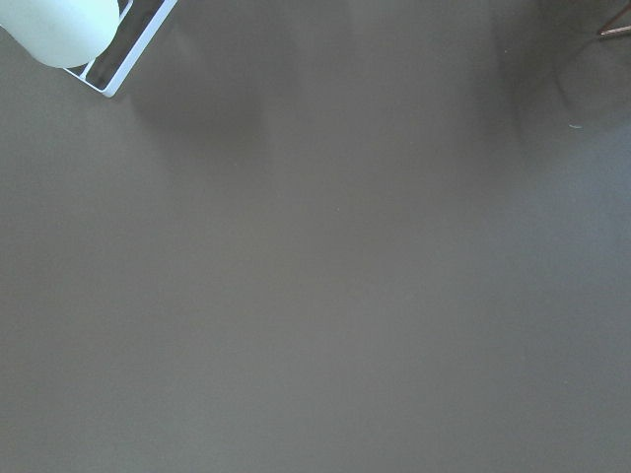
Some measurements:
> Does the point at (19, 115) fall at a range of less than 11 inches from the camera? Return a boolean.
False
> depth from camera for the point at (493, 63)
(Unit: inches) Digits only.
15.8
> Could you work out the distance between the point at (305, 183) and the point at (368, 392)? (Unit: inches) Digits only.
7.4
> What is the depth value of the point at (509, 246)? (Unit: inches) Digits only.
15.6
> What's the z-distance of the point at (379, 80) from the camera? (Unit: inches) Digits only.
15.8
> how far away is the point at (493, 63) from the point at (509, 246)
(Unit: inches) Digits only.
6.3
